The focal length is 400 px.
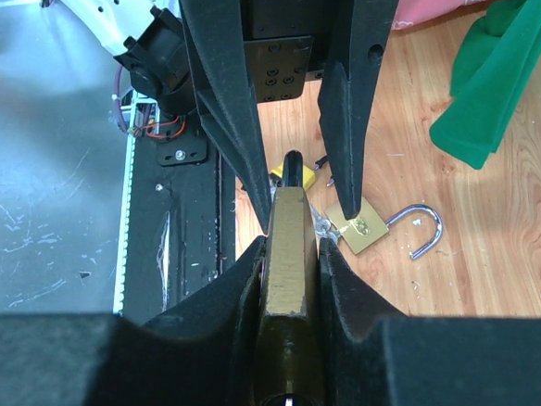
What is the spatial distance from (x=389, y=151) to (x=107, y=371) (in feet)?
1.664

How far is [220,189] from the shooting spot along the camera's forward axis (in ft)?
1.752

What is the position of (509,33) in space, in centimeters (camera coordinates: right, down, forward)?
(16.4, -11.6, 25.4)

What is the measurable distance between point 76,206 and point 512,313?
0.557 m

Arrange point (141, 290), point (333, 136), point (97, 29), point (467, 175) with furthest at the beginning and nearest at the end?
point (141, 290)
point (467, 175)
point (97, 29)
point (333, 136)

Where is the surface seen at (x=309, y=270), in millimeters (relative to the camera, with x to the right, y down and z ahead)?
(11, 17, 104)

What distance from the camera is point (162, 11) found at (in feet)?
1.486

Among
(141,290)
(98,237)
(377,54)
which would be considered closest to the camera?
(377,54)

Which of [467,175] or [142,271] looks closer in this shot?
[467,175]

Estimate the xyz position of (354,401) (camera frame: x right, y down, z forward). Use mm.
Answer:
(6, 15, 30)

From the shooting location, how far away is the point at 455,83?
0.507 m

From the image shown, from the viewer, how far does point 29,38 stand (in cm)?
69.1

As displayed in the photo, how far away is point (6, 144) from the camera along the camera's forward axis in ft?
2.042

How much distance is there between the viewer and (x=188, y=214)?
52.8cm

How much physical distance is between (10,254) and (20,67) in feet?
1.023

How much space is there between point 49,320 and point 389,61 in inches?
23.12

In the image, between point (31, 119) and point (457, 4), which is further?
point (31, 119)

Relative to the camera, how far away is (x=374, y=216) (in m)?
0.470

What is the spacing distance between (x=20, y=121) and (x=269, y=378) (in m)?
0.677

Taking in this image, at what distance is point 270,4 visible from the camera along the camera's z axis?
0.162 m

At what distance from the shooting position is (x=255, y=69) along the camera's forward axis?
195 mm

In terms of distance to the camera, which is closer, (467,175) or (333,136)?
(333,136)

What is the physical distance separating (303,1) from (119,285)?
439mm
